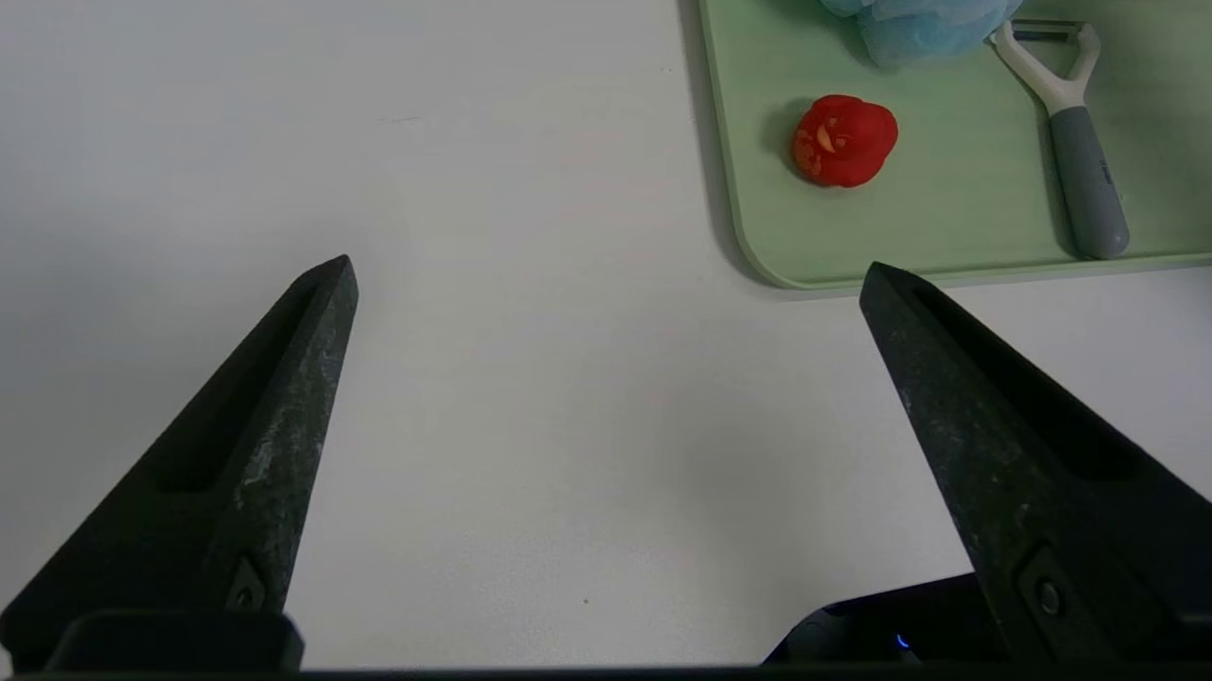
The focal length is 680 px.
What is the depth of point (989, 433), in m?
0.088
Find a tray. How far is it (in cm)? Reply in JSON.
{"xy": [955, 215], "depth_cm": 35.6}
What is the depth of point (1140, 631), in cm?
6.4
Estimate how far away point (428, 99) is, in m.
0.305
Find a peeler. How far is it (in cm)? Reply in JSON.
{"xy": [1100, 231], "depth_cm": 35.3}
